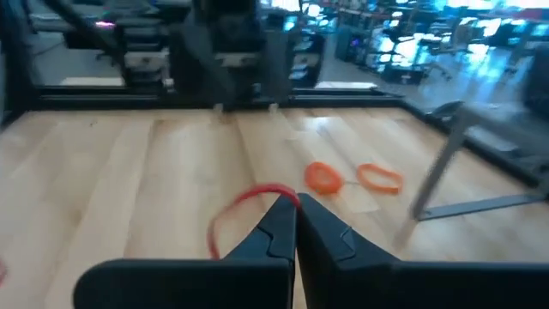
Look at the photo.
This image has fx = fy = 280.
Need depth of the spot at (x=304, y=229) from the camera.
8.2 centimeters.
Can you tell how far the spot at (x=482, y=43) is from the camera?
405.5 centimeters.
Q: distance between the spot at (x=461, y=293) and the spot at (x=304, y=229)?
5.0 centimeters.
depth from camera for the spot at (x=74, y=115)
45.7 centimeters.
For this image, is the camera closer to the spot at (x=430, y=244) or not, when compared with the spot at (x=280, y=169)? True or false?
True.
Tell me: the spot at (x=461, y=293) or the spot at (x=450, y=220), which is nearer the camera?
The spot at (x=461, y=293).
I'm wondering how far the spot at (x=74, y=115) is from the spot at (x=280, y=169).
35.9 centimeters.
